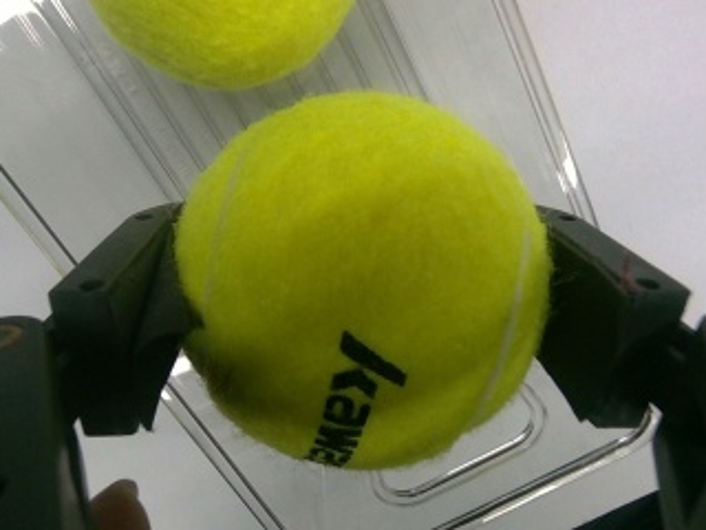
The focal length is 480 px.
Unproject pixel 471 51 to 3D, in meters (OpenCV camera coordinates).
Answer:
(0.038, -0.069, 0.158)

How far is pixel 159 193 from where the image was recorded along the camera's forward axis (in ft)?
0.522

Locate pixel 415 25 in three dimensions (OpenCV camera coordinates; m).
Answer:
(0.020, -0.076, 0.153)

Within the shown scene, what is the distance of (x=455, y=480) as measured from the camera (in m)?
0.214

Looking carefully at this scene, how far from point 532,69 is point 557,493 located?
0.603ft

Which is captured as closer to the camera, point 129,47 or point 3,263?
point 129,47

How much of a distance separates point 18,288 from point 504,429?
7.82 inches

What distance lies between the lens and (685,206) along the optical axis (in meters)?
0.185

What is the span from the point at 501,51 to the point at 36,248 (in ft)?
0.561

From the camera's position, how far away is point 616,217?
0.600ft

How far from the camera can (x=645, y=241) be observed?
0.187 metres

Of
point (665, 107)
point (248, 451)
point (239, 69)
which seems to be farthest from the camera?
point (248, 451)

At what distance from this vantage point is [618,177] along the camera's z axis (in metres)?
0.178

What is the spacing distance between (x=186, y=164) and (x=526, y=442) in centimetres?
18.0

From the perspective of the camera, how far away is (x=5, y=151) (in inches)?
5.87

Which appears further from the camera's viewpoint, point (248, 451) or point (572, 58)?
point (248, 451)

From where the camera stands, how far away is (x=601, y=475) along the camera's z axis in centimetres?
22.3
